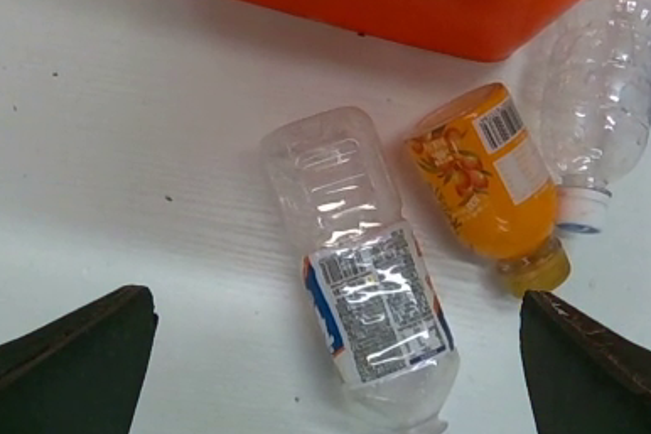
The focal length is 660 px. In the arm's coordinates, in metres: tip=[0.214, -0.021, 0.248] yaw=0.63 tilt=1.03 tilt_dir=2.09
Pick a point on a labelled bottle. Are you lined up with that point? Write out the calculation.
Labelled bottle: at (371, 291)
Spot straight below the gripper: (275, 313)
Offset right in the image ≈ 0.044 m
Offset up in the image ≈ 0.011 m
Image right, in the arm's axes = (cos(yaw), sin(yaw)) = (cos(0.63), sin(0.63)) = (0.808, 0.589)
Image up, in the arm's axes = (-sin(yaw), cos(yaw)) = (-0.589, 0.808)
Move = offset right × image right + offset up × image up = 0.044 × (0.808, 0.589) + 0.011 × (-0.589, 0.808) = (0.029, 0.035) m
Goal = tip + move = (0.214, -0.021) + (0.029, 0.035) = (0.243, 0.014) m
Distance to move = √(0.029² + 0.035²) = 0.045 m
Lined up (within 0.02 m)? 0.045 ≥ 0.02, so no
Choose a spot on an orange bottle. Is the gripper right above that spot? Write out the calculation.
Orange bottle: at (479, 161)
Spot straight below the gripper: (275, 313)
Offset right in the image ≈ 0.099 m
Offset up in the image ≈ 0.079 m
Image right, in the arm's axes = (cos(yaw), sin(yaw)) = (cos(0.63), sin(0.63)) = (0.808, 0.589)
Image up, in the arm's axes = (-sin(yaw), cos(yaw)) = (-0.589, 0.808)
Move = offset right × image right + offset up × image up = 0.099 × (0.808, 0.589) + 0.079 × (-0.589, 0.808) = (0.033, 0.122) m
Goal = tip + move = (0.214, -0.021) + (0.033, 0.122) = (0.247, 0.101) m
Distance to move = √(0.033² + 0.122²) = 0.126 m
Lined up (within 0.02 m)? 0.126 ≥ 0.02, so no
